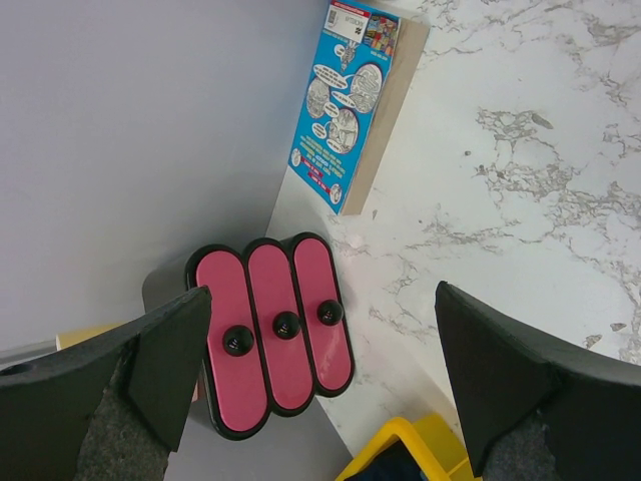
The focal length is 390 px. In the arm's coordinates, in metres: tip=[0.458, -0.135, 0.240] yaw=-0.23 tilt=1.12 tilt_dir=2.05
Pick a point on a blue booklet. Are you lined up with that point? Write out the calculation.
Blue booklet: pixel (355, 52)
Going straight down, the gripper lands at: (568, 243)
Offset right in the picture: about -0.192 m
Offset up in the picture: about 0.175 m
Picture right, in the arm's axes = (cos(yaw), sin(yaw)) = (cos(-0.23), sin(-0.23)) = (0.974, -0.228)
Picture up, in the arm's axes = (-sin(yaw), cos(yaw)) = (0.228, 0.974)
Move = offset right * picture right + offset up * picture up = -0.192 * (0.974, -0.228) + 0.175 * (0.228, 0.974) = (-0.147, 0.214) m
Target = tip + move = (0.458, -0.135) + (-0.147, 0.214) = (0.311, 0.079) m
Distance to move = sqrt((-0.147)^2 + 0.214^2) = 0.260 m
Lined up (within 0.02 m)? 0.260 >= 0.02, so no
